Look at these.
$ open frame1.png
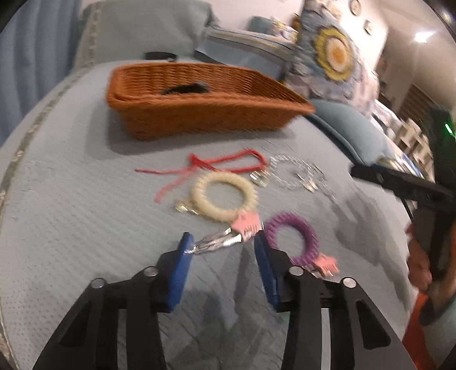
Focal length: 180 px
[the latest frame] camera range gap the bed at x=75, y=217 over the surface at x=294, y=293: 44 mm
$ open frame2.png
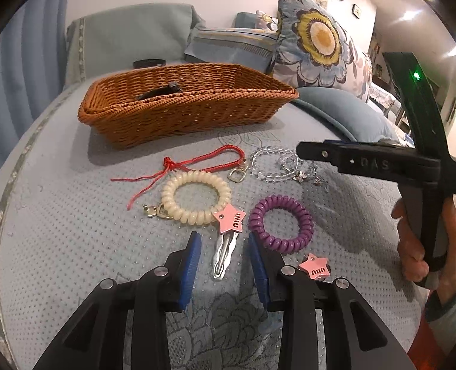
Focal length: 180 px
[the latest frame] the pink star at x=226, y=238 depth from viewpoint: 126 mm
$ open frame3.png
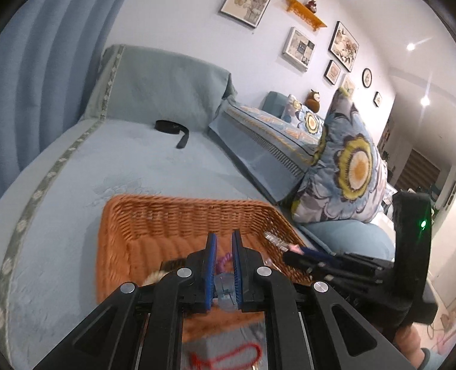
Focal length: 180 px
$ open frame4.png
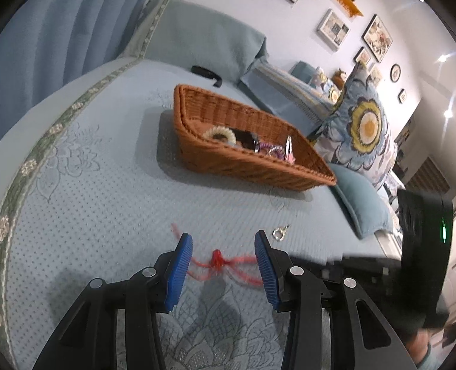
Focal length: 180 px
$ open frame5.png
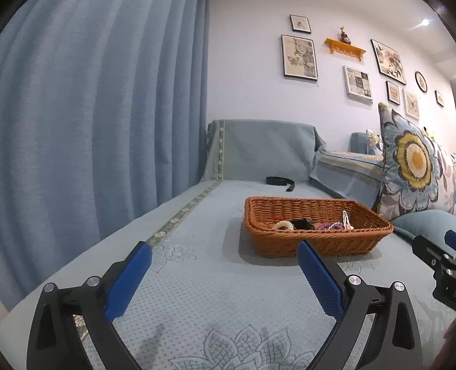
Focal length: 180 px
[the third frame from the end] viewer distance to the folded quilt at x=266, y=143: 664 mm
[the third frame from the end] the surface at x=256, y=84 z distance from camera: 1240 mm
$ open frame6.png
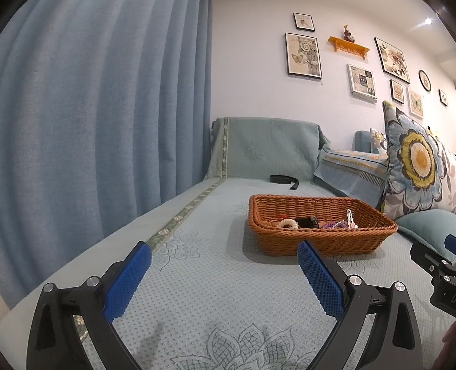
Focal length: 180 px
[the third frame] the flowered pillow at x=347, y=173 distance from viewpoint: 393 mm
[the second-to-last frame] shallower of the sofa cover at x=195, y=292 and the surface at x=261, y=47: the sofa cover at x=195, y=292
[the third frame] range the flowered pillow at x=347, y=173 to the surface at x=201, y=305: 465 mm
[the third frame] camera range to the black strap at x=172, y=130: 862 mm
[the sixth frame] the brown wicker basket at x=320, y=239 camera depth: 242 mm
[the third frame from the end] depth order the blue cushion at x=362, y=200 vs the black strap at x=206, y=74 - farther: the black strap
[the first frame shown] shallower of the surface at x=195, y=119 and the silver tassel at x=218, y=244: the silver tassel at x=218, y=244
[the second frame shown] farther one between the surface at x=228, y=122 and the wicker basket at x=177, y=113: the surface at x=228, y=122
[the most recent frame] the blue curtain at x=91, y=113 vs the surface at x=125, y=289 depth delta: 278 mm
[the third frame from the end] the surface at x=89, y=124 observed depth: 204 mm
